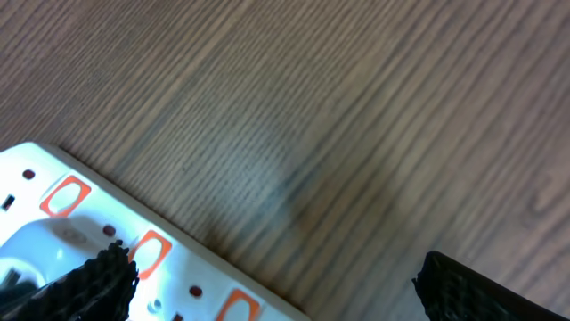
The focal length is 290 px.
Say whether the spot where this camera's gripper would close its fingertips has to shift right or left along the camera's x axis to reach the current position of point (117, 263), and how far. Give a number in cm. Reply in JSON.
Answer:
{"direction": "left", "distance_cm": 4.7}

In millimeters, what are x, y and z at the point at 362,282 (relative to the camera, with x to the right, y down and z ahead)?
(45, 69, 162)

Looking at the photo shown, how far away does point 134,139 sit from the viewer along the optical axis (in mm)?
178

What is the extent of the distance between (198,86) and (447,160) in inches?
6.14

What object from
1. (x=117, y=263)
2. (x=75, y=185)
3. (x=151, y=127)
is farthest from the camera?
(x=151, y=127)

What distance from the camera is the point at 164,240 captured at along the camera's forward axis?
0.497 ft

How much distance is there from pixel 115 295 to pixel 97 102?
14.3 cm

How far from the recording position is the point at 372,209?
0.166 metres

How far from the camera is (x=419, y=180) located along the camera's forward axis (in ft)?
0.549

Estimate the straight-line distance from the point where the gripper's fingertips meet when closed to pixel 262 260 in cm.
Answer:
7.5

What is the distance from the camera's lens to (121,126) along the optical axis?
17.9 cm

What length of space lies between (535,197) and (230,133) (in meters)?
0.181

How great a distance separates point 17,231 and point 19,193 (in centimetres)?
4.1

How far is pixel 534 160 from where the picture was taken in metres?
0.167

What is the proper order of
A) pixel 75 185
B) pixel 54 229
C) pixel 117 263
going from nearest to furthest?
pixel 117 263 → pixel 54 229 → pixel 75 185

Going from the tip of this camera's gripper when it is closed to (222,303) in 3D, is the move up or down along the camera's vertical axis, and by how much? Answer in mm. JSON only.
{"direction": "down", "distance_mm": 36}

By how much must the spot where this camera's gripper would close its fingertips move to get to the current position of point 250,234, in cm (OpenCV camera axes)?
(-1.8, 0.9, 7.3)

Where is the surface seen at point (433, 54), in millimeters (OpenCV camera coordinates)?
(92, -64, 175)

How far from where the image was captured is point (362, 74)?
17.5cm

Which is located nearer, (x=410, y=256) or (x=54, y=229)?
(x=54, y=229)

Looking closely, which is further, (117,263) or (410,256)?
(410,256)

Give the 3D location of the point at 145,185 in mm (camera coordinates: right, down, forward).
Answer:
(-83, 16, 174)

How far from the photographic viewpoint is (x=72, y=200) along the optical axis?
152 millimetres

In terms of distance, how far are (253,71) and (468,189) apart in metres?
0.145

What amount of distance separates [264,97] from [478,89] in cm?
12.9

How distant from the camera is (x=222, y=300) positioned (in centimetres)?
14.3
